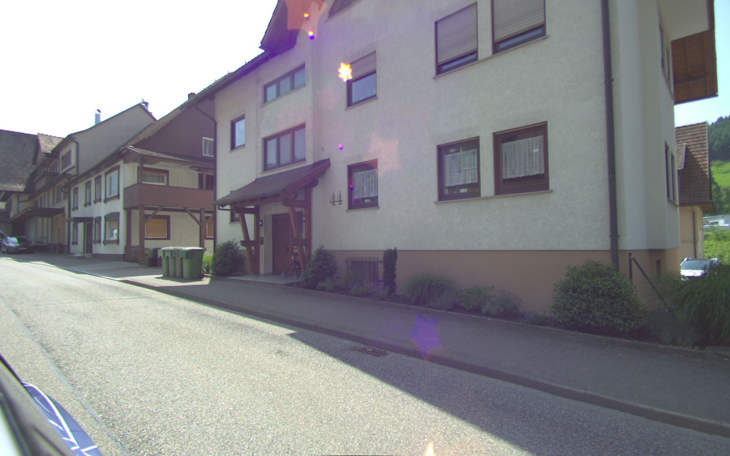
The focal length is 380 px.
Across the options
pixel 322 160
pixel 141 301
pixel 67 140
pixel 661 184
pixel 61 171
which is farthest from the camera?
pixel 61 171

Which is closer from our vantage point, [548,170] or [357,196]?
[548,170]

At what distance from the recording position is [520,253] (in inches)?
287

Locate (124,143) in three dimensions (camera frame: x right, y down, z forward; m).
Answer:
(-21.23, -7.34, 34.24)

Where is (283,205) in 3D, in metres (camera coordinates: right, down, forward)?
(-2.12, -0.57, 10.54)

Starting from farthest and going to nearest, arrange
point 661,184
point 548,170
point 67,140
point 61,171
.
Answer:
point 61,171 → point 67,140 → point 661,184 → point 548,170

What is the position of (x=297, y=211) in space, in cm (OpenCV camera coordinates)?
(-186, -44, 1140)

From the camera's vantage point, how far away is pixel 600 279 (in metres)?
5.58

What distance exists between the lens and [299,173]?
11.6 meters

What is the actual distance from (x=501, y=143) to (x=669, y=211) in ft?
12.2

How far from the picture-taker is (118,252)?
21.5 metres

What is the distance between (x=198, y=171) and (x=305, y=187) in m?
15.1

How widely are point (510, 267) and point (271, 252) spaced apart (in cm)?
825

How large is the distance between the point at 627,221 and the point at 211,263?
1175 centimetres

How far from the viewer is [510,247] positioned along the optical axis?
24.3 feet

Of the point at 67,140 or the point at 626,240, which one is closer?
the point at 626,240

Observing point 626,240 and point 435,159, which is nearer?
point 626,240

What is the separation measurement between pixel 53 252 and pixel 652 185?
4328 centimetres

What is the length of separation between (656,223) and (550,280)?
9.81 ft

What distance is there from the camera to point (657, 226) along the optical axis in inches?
311

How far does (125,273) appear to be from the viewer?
17742 millimetres

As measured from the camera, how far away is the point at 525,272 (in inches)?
283

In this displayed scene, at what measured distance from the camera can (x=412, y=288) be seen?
28.5 ft
